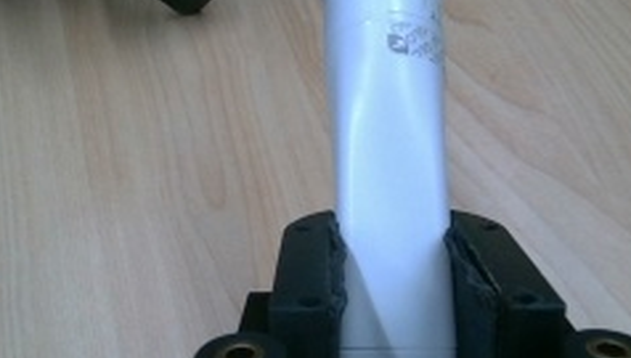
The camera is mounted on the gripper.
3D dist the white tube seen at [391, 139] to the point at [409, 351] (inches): 1.2
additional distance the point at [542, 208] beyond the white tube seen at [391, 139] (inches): 4.5
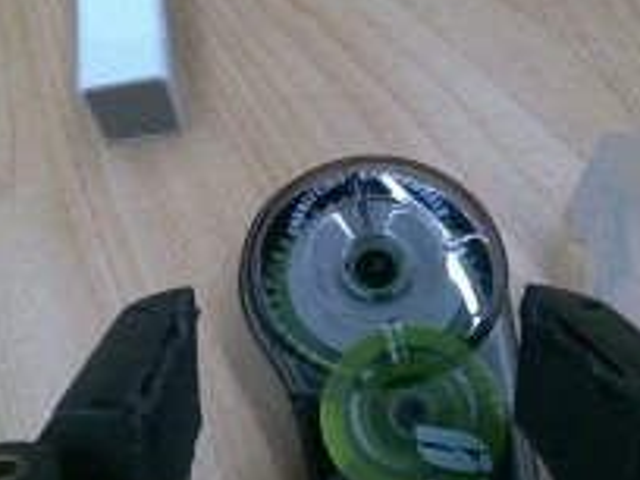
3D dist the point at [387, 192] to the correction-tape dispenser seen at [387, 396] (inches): 1.6
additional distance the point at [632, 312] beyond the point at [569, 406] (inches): 2.1
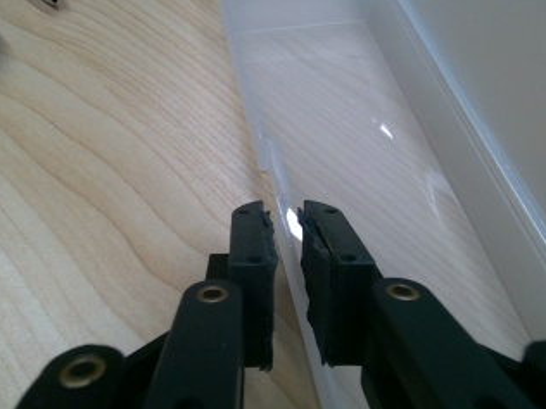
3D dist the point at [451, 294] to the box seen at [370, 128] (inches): 2.8
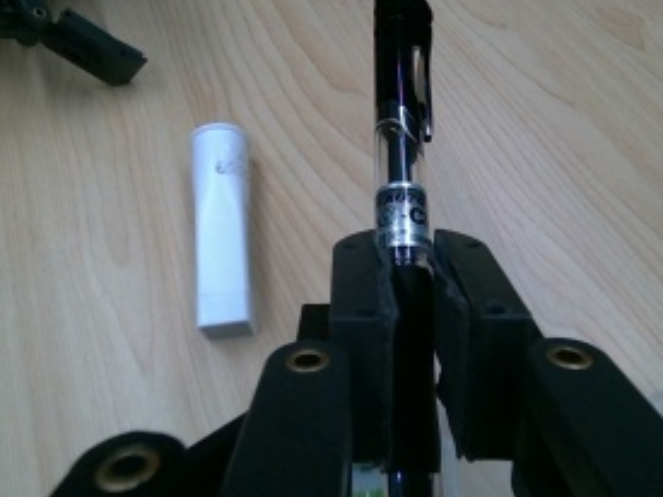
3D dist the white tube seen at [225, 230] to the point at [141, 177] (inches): 2.6
